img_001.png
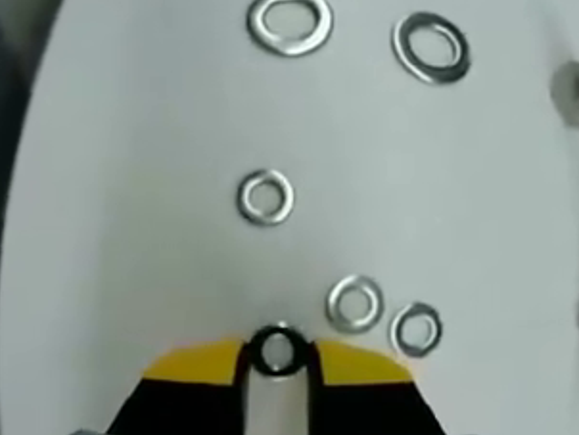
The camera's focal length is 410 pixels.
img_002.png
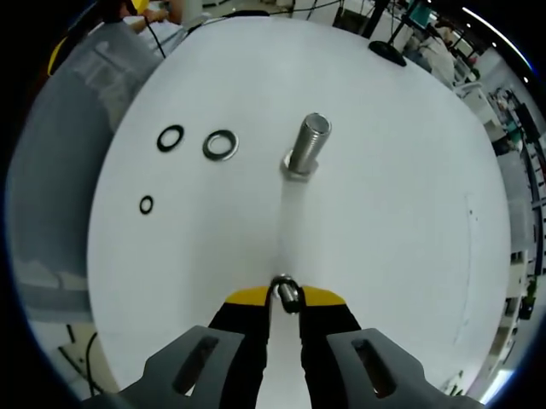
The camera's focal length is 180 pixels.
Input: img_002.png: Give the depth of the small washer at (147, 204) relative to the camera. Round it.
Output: approx. 0.14 m
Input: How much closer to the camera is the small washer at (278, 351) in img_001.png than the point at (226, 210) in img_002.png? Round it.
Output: 0.02 m
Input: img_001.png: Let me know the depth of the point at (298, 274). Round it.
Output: approx. 0.14 m
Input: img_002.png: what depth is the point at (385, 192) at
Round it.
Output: approx. 0.17 m
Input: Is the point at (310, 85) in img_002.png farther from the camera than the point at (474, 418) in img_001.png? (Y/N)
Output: Y
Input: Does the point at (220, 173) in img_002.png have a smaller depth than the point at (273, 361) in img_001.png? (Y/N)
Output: N
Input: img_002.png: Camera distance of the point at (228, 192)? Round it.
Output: approx. 0.16 m
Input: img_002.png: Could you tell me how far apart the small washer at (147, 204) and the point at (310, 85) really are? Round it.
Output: approx. 0.24 m
